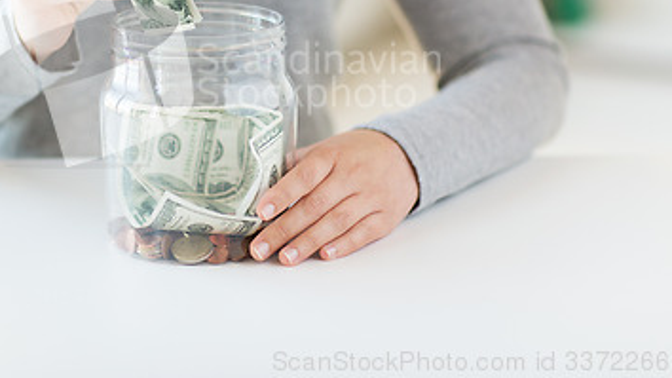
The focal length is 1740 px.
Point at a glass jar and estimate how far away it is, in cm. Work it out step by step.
Pixel: (196, 132)
Endpoints: (168, 259), (223, 4)
Size in pixels = √((223 - 168)² + (259 - 4)²) = 261 px
True size ≈ 16.7 cm
Depth = focal length × true size / size in pixels = 1740 × 16.7 / 261 = 111.3 cm
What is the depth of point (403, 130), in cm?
123.4
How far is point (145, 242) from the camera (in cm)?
111.6
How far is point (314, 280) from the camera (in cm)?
109.6
